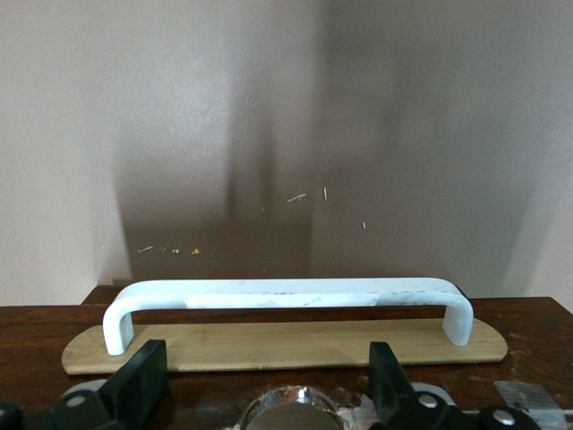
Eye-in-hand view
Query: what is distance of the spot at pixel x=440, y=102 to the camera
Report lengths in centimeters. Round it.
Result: 27cm
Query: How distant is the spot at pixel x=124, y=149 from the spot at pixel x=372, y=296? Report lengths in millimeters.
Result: 219mm
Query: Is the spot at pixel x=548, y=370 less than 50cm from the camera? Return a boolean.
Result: true
